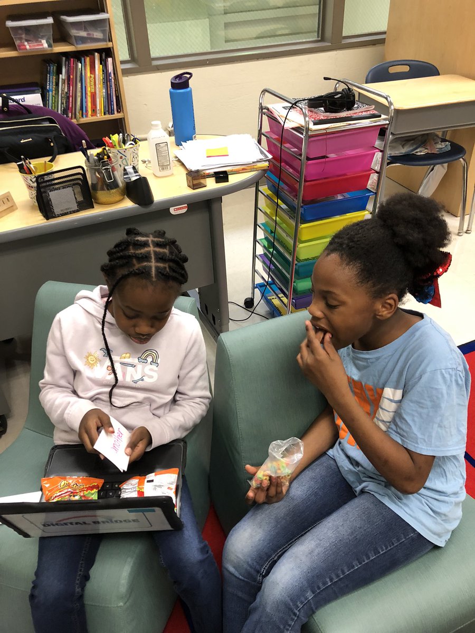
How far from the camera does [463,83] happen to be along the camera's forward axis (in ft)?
8.85

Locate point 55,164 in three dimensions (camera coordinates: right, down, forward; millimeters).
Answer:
(-746, -623, 1951)

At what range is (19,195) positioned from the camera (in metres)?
1.74

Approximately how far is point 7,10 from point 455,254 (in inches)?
113

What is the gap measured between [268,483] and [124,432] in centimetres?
35

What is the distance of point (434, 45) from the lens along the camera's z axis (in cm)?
305

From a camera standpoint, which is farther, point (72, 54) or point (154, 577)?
point (72, 54)

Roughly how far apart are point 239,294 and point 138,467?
1.60 m

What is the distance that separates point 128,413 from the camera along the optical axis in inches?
45.7

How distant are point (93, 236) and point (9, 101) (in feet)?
4.24

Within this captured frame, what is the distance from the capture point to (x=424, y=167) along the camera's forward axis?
3359 mm

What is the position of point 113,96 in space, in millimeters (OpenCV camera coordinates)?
(-743, -1317, 2842)

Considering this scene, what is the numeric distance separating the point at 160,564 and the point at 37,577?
29 cm

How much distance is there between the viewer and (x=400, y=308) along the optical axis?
103 cm

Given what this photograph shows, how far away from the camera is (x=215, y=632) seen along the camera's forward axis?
3.69ft

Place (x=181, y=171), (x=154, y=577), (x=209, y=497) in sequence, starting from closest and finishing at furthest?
(x=154, y=577) < (x=209, y=497) < (x=181, y=171)

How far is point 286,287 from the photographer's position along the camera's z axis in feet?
7.07

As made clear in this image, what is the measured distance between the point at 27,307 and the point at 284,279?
1.09m

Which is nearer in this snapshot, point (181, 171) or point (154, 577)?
point (154, 577)

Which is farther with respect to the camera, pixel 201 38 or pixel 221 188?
pixel 201 38

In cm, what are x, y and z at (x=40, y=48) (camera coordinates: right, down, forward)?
(-105, -144, 255)

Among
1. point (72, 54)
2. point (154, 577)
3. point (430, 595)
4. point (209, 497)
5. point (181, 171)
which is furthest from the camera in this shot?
point (72, 54)

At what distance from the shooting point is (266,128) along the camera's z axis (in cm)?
367
